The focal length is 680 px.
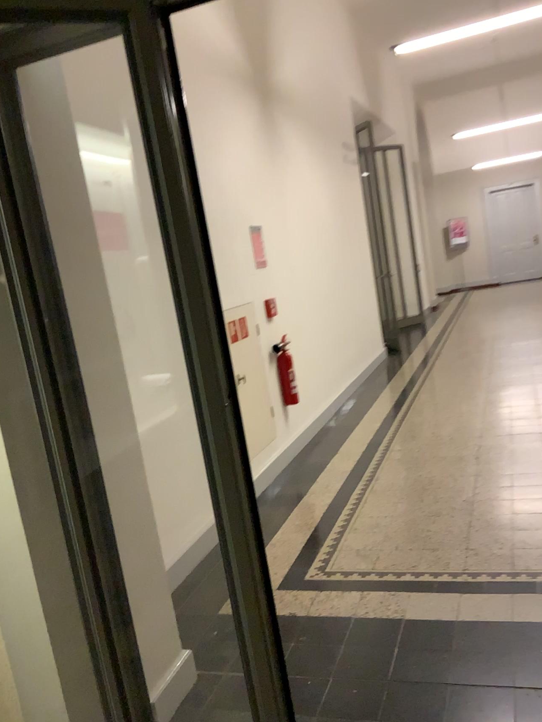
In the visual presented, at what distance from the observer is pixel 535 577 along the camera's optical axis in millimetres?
2761

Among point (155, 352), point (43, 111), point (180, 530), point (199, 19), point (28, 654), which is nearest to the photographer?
point (43, 111)

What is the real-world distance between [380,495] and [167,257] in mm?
2685

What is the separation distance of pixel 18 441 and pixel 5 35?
98 cm

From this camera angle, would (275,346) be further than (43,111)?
Yes

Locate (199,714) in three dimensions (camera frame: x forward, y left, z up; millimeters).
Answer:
(2018, 214, -1057)

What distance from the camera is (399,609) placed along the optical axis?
269 centimetres

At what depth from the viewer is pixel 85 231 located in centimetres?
157

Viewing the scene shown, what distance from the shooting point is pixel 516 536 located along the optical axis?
3.15 metres

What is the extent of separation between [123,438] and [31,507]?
1.23ft

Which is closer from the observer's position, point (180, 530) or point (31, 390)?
point (31, 390)

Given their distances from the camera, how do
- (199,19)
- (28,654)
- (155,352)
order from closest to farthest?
(155,352) < (28,654) < (199,19)

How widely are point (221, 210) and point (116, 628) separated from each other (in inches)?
128

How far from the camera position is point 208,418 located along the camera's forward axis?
171cm

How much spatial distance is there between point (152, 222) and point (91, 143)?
0.23 meters

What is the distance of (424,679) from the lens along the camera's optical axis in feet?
7.32

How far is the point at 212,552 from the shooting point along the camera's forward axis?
5.74ft

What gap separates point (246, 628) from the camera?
5.92 ft

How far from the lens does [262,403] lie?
471cm

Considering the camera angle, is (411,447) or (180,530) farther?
(411,447)

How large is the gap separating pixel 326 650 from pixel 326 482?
1867 mm

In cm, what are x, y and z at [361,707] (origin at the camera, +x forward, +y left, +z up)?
(214, -29, -110)

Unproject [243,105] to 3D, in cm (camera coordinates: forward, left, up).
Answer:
(491, 20, 186)
